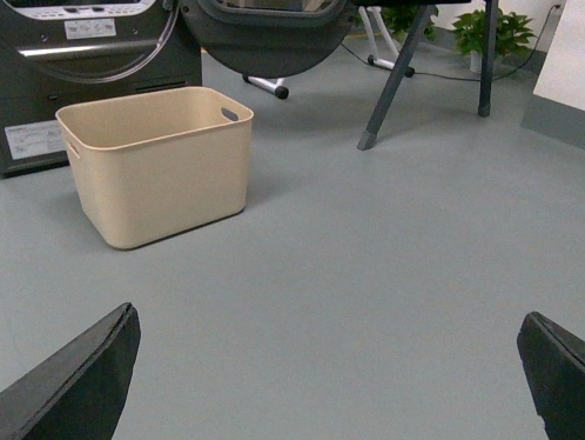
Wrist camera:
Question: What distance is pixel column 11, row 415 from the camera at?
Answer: 6.5 cm

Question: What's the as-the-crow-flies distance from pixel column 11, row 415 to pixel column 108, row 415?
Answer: 2.4 cm

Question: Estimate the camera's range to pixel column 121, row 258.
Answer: 97.2 cm

